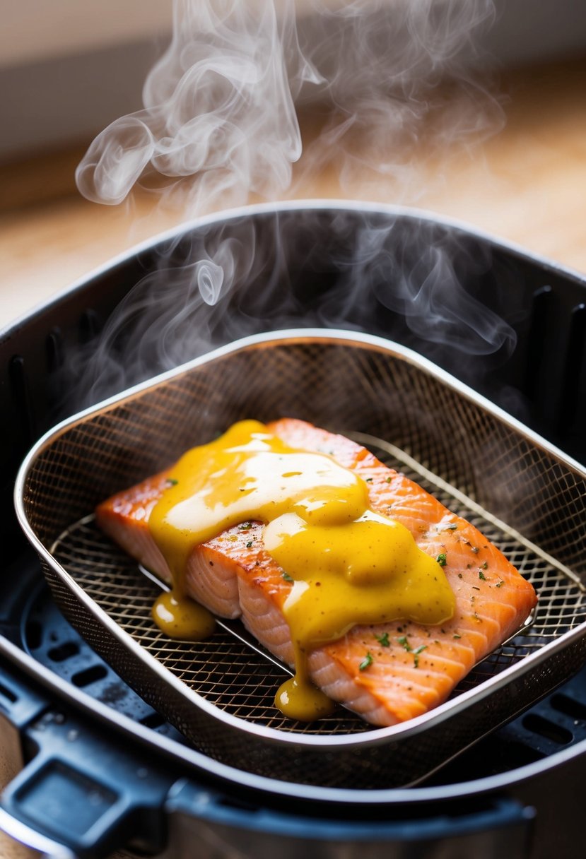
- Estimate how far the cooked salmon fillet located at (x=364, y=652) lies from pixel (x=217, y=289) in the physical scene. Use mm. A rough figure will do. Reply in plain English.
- Straight-line distance, pixel (x=217, y=289) to the cooked salmon fillet located at (x=364, y=652): 179 millimetres.
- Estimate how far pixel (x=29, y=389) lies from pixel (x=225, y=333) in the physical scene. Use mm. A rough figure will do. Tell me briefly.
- Straight-line distance, pixel (x=225, y=333) to pixel (x=29, y=389): 97 millimetres.
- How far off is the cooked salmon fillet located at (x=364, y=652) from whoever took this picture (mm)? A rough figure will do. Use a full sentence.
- The distance from the camera to the cooked salmon fillet located at (x=364, y=652) is 445 millimetres.
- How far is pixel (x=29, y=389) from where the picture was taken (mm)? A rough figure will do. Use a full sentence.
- The range from the camera to pixel (x=29, y=389) is 515 millimetres.
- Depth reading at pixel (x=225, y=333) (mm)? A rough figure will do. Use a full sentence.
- The depth of pixel (x=225, y=333) is 583 millimetres.
